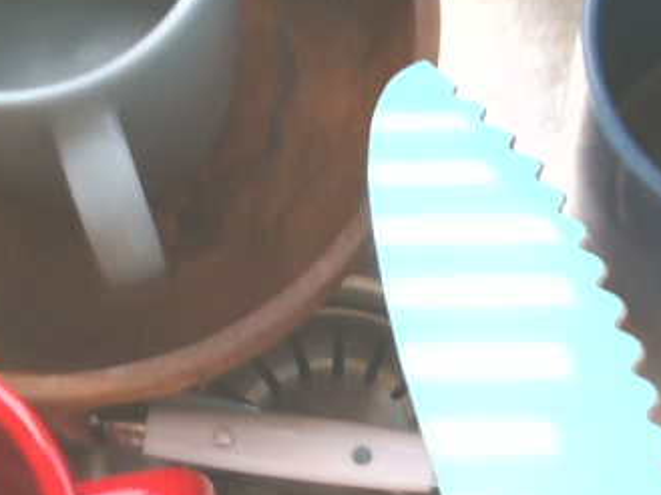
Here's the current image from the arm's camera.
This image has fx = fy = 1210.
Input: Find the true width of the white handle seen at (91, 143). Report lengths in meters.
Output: Approximately 0.013 m.
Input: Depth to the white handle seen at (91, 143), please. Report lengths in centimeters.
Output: Its depth is about 23.5 cm.
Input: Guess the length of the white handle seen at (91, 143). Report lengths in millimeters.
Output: 35 mm, roughly.
